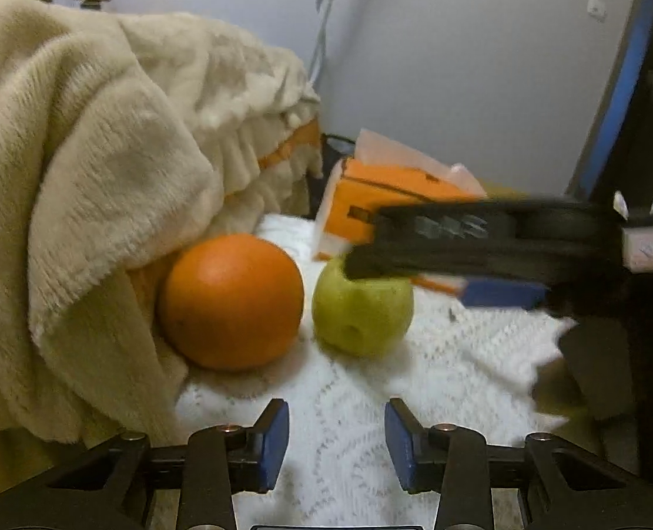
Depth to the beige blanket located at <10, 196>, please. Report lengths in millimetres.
Around 81mm
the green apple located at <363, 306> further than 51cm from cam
No
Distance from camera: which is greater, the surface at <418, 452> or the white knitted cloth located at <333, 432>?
The white knitted cloth located at <333, 432>
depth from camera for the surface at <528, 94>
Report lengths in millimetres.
Around 1648mm
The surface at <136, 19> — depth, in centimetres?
Around 23.6cm
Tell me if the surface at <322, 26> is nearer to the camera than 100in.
Yes
